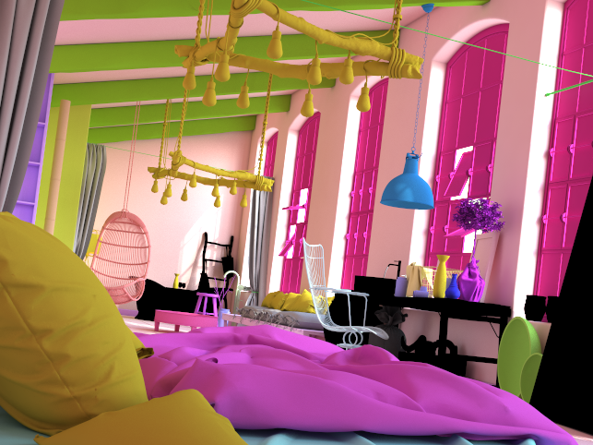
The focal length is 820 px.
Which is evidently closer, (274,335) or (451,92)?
(274,335)

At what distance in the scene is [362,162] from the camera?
11339 millimetres

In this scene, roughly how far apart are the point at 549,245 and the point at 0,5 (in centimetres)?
480

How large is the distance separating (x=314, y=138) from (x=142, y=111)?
281 cm

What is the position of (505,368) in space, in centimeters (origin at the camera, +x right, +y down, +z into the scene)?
(176, 123, 685)

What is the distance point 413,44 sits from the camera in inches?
389

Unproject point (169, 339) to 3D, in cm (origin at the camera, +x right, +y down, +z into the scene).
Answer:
(-52, 48, 332)

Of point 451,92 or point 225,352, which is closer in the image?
point 225,352

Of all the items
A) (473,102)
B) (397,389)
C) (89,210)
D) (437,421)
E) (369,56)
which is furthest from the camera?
(89,210)

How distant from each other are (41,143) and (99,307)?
8051 millimetres

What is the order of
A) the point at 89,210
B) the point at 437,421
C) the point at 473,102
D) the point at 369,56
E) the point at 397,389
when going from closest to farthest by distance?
the point at 437,421 → the point at 397,389 → the point at 473,102 → the point at 369,56 → the point at 89,210

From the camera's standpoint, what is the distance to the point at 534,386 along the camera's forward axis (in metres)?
6.16

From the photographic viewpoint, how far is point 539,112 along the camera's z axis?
7.38 meters

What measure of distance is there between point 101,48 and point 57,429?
7520 mm

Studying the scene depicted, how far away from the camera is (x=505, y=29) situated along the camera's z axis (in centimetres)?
838

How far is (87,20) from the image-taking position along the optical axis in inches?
320

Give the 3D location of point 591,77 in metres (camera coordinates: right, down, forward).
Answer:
(2.49, -1.22, 7.03)

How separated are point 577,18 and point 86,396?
6.46 metres

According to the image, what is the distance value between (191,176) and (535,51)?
18.8 feet

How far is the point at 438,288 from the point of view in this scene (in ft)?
23.8

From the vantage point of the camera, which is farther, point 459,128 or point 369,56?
point 369,56

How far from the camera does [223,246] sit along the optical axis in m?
15.8

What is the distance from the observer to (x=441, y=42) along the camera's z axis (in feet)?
30.2
